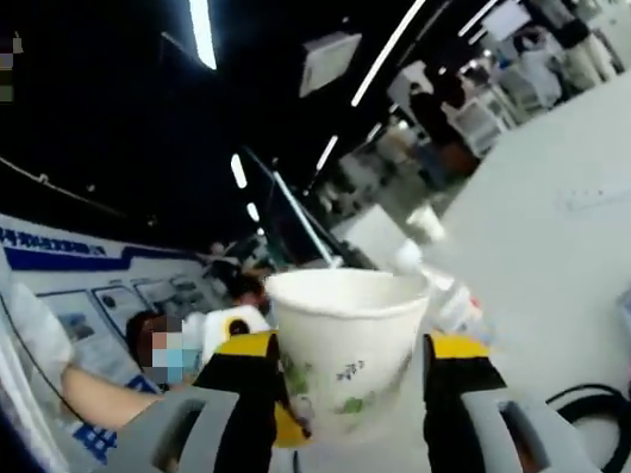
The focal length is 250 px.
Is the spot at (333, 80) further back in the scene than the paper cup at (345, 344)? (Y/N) Y.
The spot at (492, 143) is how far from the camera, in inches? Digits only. 78.7
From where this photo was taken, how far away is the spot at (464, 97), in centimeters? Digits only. 221.9
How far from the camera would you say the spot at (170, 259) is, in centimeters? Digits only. 378.6
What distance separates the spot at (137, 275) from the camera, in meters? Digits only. 2.514
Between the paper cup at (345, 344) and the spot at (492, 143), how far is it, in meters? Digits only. 2.805
